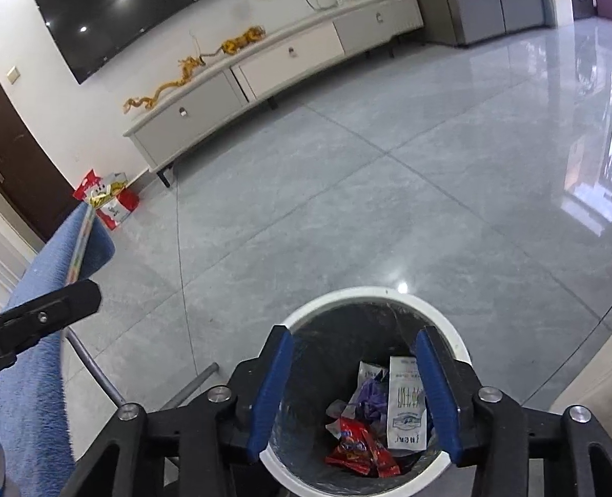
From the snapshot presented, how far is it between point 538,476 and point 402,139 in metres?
1.015

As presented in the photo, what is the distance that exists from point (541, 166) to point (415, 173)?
37.3 centimetres

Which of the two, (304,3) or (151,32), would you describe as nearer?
(151,32)

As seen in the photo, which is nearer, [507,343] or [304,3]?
[507,343]

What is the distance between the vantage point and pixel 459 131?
90.5 cm

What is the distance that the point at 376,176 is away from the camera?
0.915 metres

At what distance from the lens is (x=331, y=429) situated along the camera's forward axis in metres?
0.402

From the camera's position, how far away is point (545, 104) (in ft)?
2.719

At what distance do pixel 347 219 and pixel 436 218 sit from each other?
0.240m

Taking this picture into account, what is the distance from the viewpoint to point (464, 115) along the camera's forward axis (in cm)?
95.7

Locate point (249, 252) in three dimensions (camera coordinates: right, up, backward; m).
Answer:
(-0.169, -0.013, -0.932)

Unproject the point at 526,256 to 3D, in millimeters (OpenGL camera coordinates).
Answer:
(454, -16, -543)

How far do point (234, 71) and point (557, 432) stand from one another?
67.54 inches

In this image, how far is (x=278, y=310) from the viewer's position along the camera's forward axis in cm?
74.3

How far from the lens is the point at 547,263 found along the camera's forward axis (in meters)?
0.510

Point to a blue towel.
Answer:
(35,366)

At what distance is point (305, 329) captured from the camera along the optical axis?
1.236ft

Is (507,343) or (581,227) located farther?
(581,227)

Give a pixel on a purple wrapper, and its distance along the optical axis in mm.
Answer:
[373, 397], 374 mm

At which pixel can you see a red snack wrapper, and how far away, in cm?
[363, 448], 32.3 cm
